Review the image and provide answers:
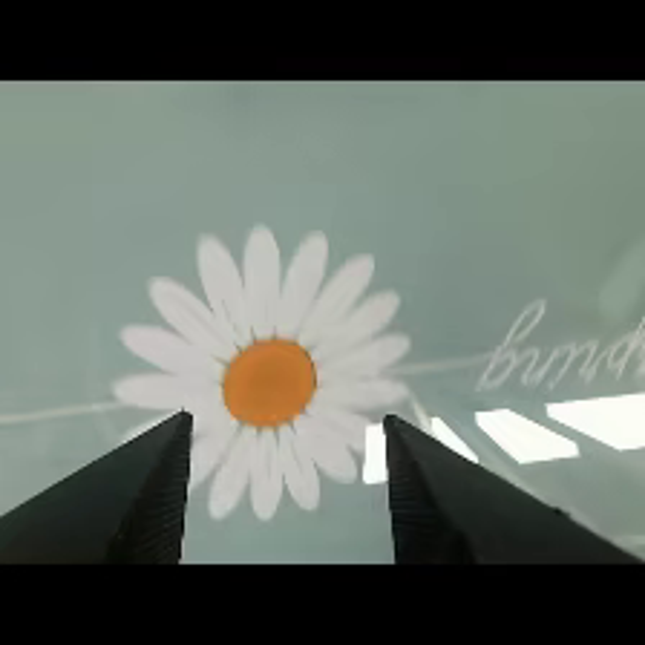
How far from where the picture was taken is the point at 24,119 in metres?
0.211

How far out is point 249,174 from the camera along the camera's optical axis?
0.238m

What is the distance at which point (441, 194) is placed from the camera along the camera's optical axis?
0.861 feet

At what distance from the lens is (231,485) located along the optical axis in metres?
0.286

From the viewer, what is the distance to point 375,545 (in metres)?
0.320

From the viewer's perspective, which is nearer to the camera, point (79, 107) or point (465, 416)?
point (79, 107)

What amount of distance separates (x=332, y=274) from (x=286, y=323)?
0.026 m

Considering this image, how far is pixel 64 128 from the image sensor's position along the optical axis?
21.6 cm

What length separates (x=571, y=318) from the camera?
0.303 m

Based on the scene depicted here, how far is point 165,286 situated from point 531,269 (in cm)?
15.0

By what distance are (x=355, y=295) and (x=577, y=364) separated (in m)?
0.117

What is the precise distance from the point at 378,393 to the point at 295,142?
11.0 cm

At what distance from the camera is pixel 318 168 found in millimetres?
244

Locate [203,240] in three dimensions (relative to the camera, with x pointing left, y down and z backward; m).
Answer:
(0.034, -0.033, -0.243)

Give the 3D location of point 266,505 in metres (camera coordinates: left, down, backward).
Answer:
(0.014, 0.073, -0.295)

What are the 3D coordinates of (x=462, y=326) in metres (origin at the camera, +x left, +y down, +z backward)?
(-0.068, -0.003, -0.289)

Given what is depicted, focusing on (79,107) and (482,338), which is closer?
(79,107)

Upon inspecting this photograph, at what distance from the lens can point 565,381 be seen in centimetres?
31.6

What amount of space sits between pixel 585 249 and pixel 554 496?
4.99 inches

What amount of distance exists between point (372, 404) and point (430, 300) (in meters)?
0.050
